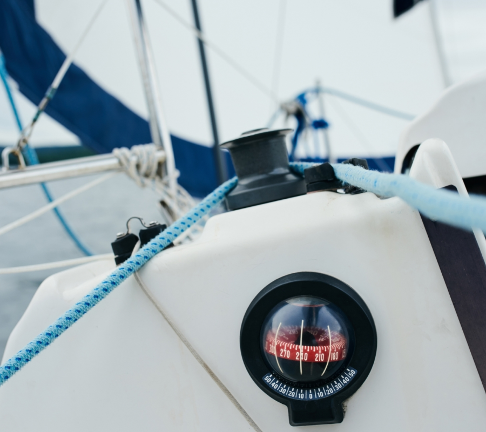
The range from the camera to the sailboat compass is 52 centimeters.
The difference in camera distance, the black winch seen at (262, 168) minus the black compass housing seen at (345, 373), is 11 centimeters.
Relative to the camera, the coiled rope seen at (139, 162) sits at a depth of 100 centimeters.
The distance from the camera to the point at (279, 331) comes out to 52 centimeters.
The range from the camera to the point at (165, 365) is 57 centimeters.
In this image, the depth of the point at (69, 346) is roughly 59 centimeters.
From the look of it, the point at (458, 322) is 54 centimeters from the camera.
